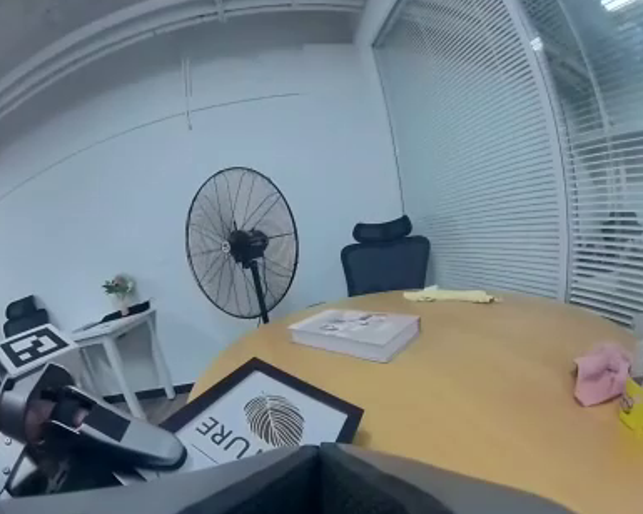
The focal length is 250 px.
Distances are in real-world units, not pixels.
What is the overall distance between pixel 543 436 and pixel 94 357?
8.755 ft

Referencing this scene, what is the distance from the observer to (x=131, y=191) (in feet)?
5.513

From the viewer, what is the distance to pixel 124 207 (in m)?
1.673

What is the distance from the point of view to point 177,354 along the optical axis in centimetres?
172.8

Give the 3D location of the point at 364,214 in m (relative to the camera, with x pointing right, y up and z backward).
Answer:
(0.303, 0.304, -1.804)

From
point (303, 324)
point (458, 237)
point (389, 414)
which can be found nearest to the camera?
point (389, 414)

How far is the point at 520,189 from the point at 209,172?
5.959 ft

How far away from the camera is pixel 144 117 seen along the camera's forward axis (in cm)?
169.5

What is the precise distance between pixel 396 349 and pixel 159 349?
6.380 feet

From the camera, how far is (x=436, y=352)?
1.397 feet

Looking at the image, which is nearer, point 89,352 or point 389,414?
point 389,414

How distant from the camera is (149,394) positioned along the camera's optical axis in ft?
5.407

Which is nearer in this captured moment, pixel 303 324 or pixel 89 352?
pixel 303 324

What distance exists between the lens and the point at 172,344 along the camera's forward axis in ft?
5.650

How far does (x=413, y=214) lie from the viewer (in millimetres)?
1580

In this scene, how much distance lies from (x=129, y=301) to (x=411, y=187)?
2.145 m

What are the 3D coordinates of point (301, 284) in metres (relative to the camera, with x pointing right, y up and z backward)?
(-0.143, -0.193, -1.793)

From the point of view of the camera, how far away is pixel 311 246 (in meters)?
1.799

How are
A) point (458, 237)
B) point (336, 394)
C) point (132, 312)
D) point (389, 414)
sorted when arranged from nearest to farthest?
1. point (389, 414)
2. point (336, 394)
3. point (458, 237)
4. point (132, 312)

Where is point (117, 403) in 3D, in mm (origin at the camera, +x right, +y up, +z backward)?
(-1805, -1165, -1597)

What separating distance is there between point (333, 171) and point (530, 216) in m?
1.322

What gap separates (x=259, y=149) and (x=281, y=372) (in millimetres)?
1823

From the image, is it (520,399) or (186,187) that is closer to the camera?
(520,399)
